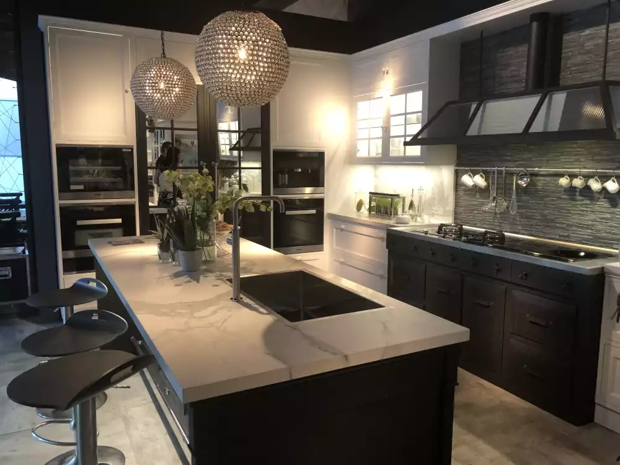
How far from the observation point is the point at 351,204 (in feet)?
17.9

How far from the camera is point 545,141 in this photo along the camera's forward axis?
3.07 meters

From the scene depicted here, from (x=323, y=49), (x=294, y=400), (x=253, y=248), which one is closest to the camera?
(x=294, y=400)

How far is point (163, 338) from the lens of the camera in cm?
164

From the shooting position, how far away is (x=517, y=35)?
3.84 meters

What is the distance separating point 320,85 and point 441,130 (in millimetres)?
1505

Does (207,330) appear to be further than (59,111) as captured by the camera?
No

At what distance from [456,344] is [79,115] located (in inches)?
141

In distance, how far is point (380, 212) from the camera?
493 centimetres

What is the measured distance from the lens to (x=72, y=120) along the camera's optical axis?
4051mm

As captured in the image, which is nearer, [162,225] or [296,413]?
[296,413]

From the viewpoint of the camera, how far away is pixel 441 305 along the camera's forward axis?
3.74 meters

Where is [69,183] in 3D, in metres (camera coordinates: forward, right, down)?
(4.08, -1.95, -0.40)

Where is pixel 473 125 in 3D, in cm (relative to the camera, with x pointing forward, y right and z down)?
(376, 122, -80)

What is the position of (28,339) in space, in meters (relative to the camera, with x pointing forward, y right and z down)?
(2.33, -1.30, 0.49)

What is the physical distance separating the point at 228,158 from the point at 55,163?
147 cm

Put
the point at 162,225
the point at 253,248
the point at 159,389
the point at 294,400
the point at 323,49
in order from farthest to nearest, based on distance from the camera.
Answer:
the point at 323,49 > the point at 253,248 > the point at 162,225 > the point at 159,389 > the point at 294,400

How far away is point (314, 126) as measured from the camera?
201 inches

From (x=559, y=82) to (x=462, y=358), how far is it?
6.79 ft

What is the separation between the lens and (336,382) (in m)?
1.55

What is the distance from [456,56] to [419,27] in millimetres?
406

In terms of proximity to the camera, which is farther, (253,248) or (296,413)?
(253,248)

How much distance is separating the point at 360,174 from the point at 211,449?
4333 millimetres
